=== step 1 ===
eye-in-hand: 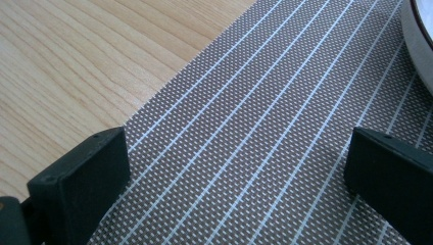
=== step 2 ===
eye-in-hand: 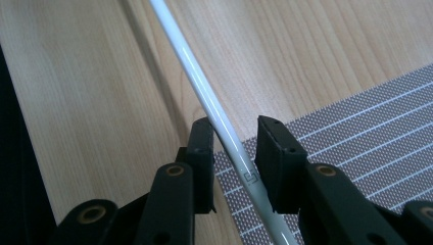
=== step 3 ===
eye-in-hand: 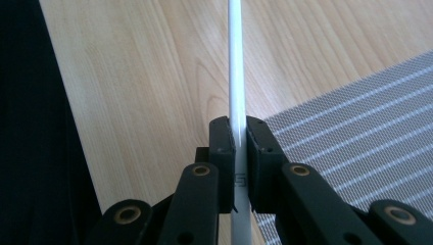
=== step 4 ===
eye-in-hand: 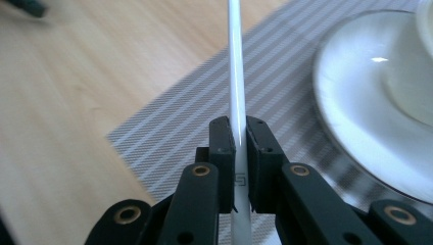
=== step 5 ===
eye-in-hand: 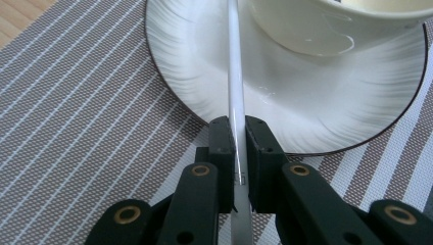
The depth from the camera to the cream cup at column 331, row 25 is 10.3 centimetres.
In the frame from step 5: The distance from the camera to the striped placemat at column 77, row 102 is 15.1 centimetres.
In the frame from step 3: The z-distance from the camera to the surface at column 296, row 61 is 17.0 centimetres.
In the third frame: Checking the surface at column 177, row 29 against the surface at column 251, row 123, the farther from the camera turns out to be the surface at column 177, row 29.
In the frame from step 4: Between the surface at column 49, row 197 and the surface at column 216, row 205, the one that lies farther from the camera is the surface at column 49, row 197.
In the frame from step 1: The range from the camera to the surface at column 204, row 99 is 11.3 centimetres.
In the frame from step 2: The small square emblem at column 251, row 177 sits 8.8 centimetres from the camera.
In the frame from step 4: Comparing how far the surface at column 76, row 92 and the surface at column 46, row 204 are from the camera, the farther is the surface at column 76, row 92.
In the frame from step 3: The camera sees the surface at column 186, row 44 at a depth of 17.2 centimetres.
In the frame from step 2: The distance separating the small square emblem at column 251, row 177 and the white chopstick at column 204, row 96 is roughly 3.8 centimetres.
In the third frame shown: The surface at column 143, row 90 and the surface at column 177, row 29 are 5.5 centimetres apart.
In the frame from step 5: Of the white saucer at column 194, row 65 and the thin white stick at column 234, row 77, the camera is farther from the white saucer.
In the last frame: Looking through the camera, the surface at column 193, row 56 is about 15.4 centimetres away.
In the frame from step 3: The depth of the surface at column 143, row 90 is 16.4 centimetres.
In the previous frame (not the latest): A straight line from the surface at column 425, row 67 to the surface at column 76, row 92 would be 28.2 centimetres long.
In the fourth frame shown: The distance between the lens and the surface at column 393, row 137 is 19.6 centimetres.
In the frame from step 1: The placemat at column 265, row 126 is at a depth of 10.5 centimetres.
